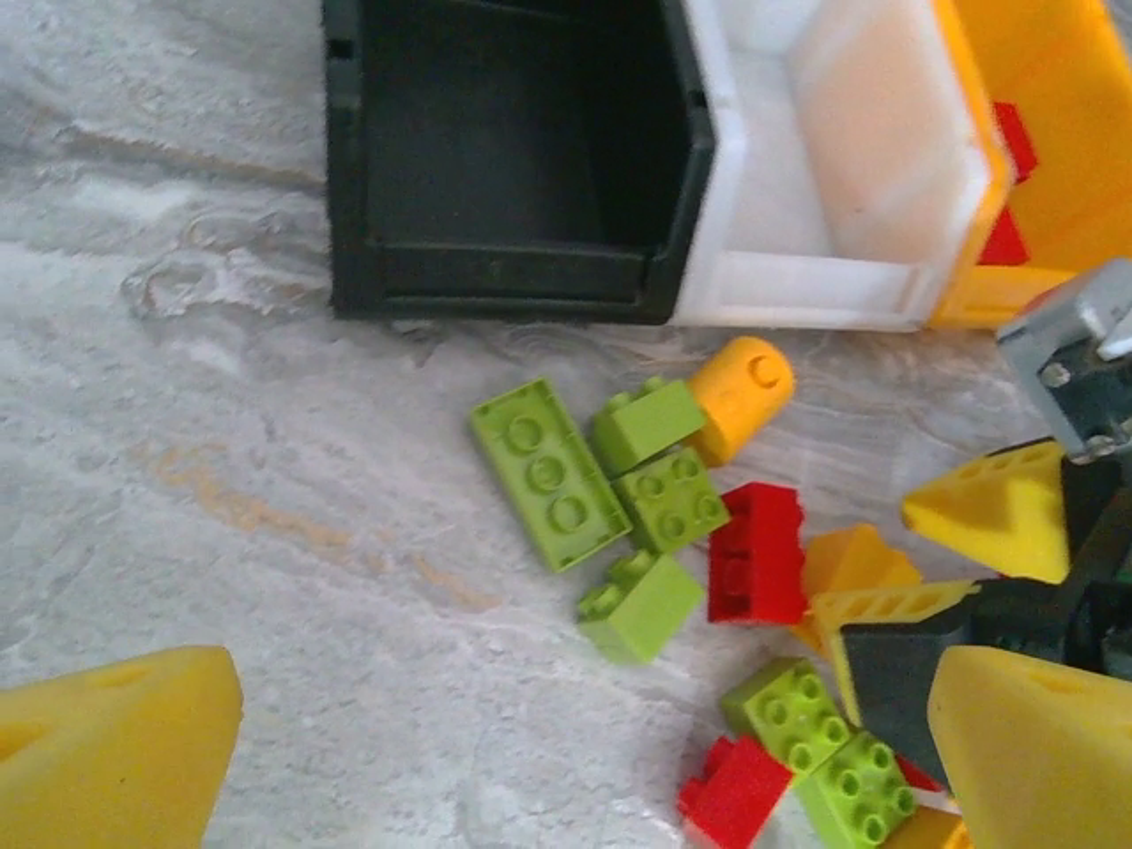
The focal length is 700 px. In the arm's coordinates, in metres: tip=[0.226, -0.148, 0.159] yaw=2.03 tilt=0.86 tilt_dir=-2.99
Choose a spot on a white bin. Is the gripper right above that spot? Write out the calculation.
White bin: at (851, 172)
Spot straight below the gripper: (434, 688)
Error right in the picture ≈ 0.173 m
Error up in the picture ≈ 0.227 m
Picture right, in the arm's axes = (cos(yaw), sin(yaw)) = (cos(2.03), sin(2.03)) = (-0.443, 0.896)
Picture up, in the arm's axes = (-sin(yaw), cos(yaw)) = (-0.896, -0.443)
Move = error right × picture right + error up × picture up = 0.173 × (-0.443, 0.896) + 0.227 × (-0.896, -0.443) = (-0.280, 0.054) m
Target = tip + move = (0.226, -0.148) + (-0.280, 0.054) = (-0.054, -0.094) m
Distance to move = √((-0.280)² + 0.054²) = 0.285 m
Lined up (within 0.02 m)? 0.285 ≥ 0.02, so no
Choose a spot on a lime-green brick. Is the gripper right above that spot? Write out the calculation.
Lime-green brick: at (784, 706)
Spot straight below the gripper: (434, 688)
Error right in the picture ≈ 0.115 m
Error up in the picture ≈ -0.005 m
Picture right, in the arm's axes = (cos(yaw), sin(yaw)) = (cos(2.03), sin(2.03)) = (-0.443, 0.896)
Picture up, in the arm's axes = (-sin(yaw), cos(yaw)) = (-0.896, -0.443)
Move = error right × picture right + error up × picture up = 0.115 × (-0.443, 0.896) + (-0.005) × (-0.896, -0.443) = (-0.046, 0.105) m
Target = tip + move = (0.226, -0.148) + (-0.046, 0.105) = (0.180, -0.043) m
Distance to move = √((-0.046)² + 0.105²) = 0.115 m
Lined up (within 0.02 m)? 0.115 ≥ 0.02, so no
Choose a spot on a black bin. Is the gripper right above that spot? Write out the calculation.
Black bin: at (520, 145)
Spot straight below the gripper: (434, 688)
Error right in the picture ≈ 0.019 m
Error up in the picture ≈ 0.216 m
Picture right, in the arm's axes = (cos(yaw), sin(yaw)) = (cos(2.03), sin(2.03)) = (-0.443, 0.896)
Picture up, in the arm's axes = (-sin(yaw), cos(yaw)) = (-0.896, -0.443)
Move = error right × picture right + error up × picture up = 0.019 × (-0.443, 0.896) + 0.216 × (-0.896, -0.443) = (-0.202, -0.079) m
Target = tip + move = (0.226, -0.148) + (-0.202, -0.079) = (0.024, -0.227) m
Distance to move = √((-0.202)² + (-0.079)²) = 0.217 m
Lined up (within 0.02 m)? 0.217 ≥ 0.02, so no
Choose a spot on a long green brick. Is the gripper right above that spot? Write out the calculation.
Long green brick: at (563, 499)
Spot straight below the gripper: (434, 688)
Error right in the picture ≈ 0.038 m
Error up in the picture ≈ 0.063 m
Picture right, in the arm's axes = (cos(yaw), sin(yaw)) = (cos(2.03), sin(2.03)) = (-0.443, 0.896)
Picture up, in the arm's axes = (-sin(yaw), cos(yaw)) = (-0.896, -0.443)
Move = error right × picture right + error up × picture up = 0.038 × (-0.443, 0.896) + 0.063 × (-0.896, -0.443) = (-0.073, 0.006) m
Target = tip + move = (0.226, -0.148) + (-0.073, 0.006) = (0.153, -0.142) m
Distance to move = √((-0.073)² + 0.006²) = 0.073 m
Lined up (within 0.02 m)? 0.073 ≥ 0.02, so no
